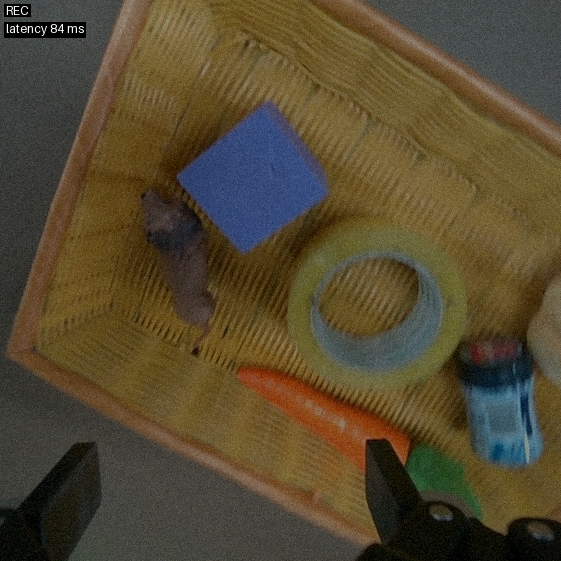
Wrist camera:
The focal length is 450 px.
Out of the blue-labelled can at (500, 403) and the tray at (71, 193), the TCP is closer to the tray.
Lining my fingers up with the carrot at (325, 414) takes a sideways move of 0.060 m to the right.
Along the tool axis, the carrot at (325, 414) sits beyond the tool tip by 0.172 m.
